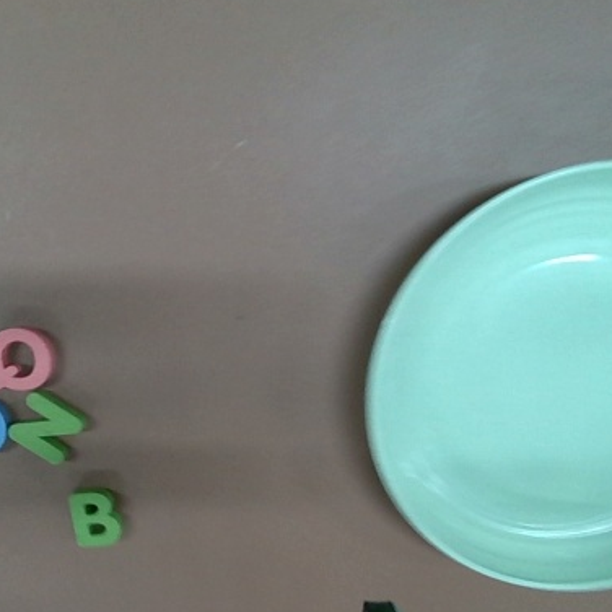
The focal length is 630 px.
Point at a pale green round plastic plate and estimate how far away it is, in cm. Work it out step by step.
Location: (552, 378)
Endpoints: (550, 173), (550, 588)
Size in pixels = 588 - 173 = 415 px
True size ≈ 19.4 cm
Depth = focal length × true size / size in pixels = 630 × 19.4 / 415 = 29.5 cm
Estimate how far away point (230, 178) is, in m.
0.292
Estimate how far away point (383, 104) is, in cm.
28.0
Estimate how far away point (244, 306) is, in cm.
30.6
